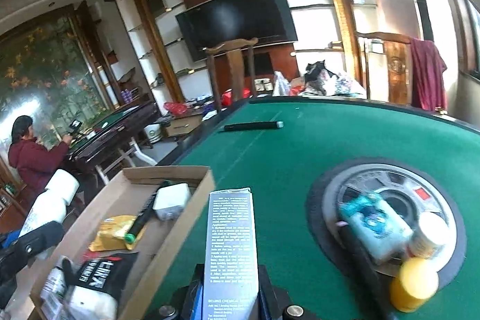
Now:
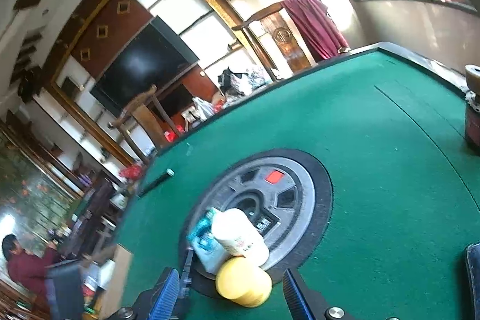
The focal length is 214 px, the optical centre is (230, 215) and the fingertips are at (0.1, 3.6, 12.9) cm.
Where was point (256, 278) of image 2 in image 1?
[434, 284]
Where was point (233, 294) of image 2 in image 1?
[421, 293]
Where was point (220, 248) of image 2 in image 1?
[396, 237]
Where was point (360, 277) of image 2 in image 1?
[479, 308]
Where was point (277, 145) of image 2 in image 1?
[415, 166]
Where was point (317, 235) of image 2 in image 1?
[459, 264]
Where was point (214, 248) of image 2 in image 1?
[387, 233]
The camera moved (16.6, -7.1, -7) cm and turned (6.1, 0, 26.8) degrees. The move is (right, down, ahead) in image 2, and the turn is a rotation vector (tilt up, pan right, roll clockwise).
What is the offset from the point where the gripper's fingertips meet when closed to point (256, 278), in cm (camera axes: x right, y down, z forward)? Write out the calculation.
Same point in image 1: (434, 284)
Lens distortion: too large to triangulate
Depth ≈ 17.8 cm
Right of the camera ≈ 2.3 cm
Down from the camera ≈ 5.5 cm
Offset = (right, down, depth) − fingertips = (2.3, 5.5, 17.8) − (0.1, 3.6, 12.9) = (2.2, 1.9, 4.9) cm
Would the fingertips close on that exact spot? no
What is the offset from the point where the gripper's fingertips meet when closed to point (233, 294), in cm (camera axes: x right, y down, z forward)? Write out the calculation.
Same point in image 1: (421, 293)
Lens distortion: too large to triangulate
Depth ≈ 17.3 cm
Right of the camera ≈ 0.3 cm
Down from the camera ≈ 6.7 cm
Offset = (right, down, depth) − fingertips = (0.3, 6.7, 17.3) − (0.1, 3.6, 12.9) = (0.2, 3.1, 4.4) cm
Would the fingertips close on that exact spot? no
